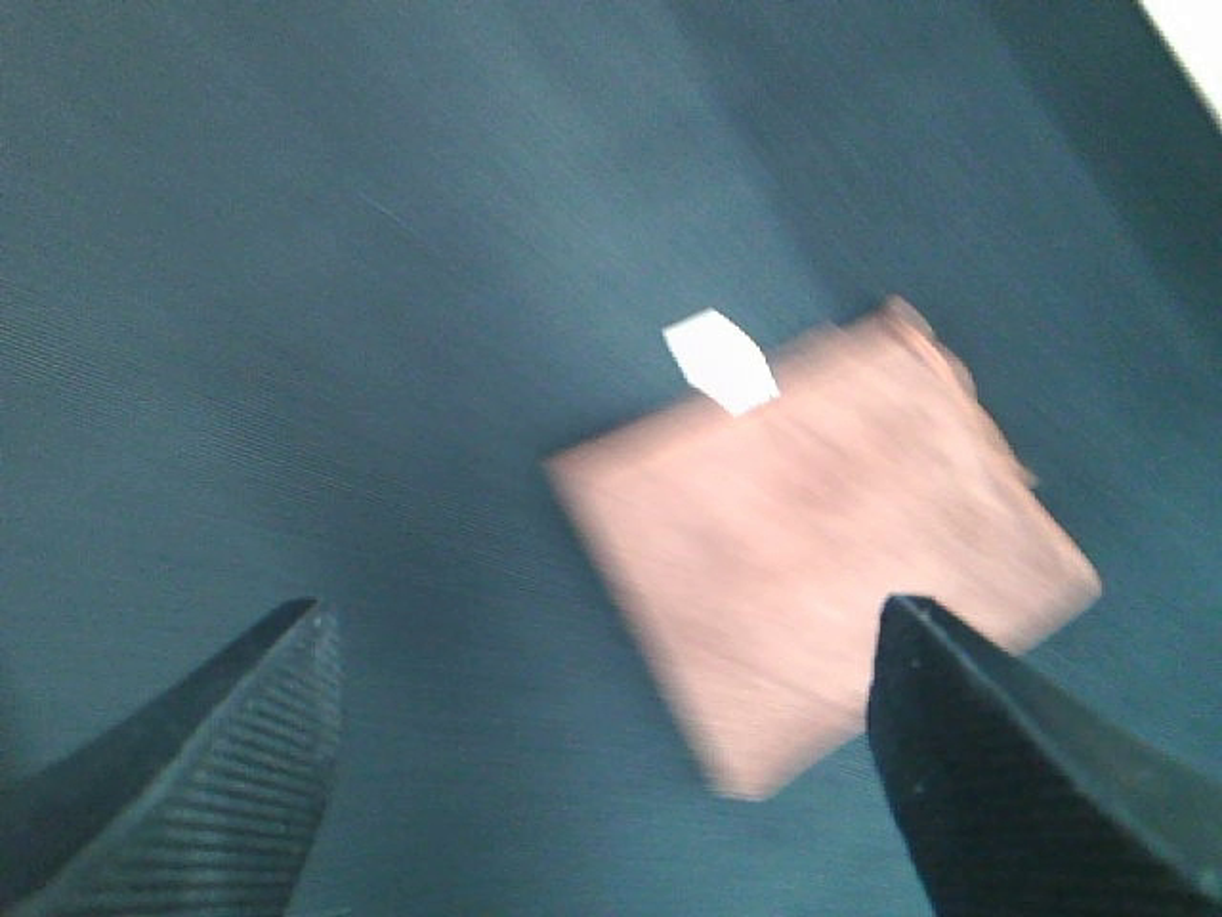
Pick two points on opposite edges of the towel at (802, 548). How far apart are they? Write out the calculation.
True span ≈ 20.0 cm
Opposite edges: (637, 640), (1003, 437)
Span in pixels = √((1003 − 637)² + (640 − 437)²) = 419 px
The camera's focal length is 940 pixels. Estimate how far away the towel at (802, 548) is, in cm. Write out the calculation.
Depth = focal length × true span / span in pixels = 940 × 20.0 / 419 = 44.9 cm
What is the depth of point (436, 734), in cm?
38.9
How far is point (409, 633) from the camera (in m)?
0.399
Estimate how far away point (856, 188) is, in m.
0.482
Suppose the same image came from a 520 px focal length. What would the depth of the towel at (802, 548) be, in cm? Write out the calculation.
Depth = focal length × true span / span in pixels = 520 × 20.0 / 419 = 24.8 cm
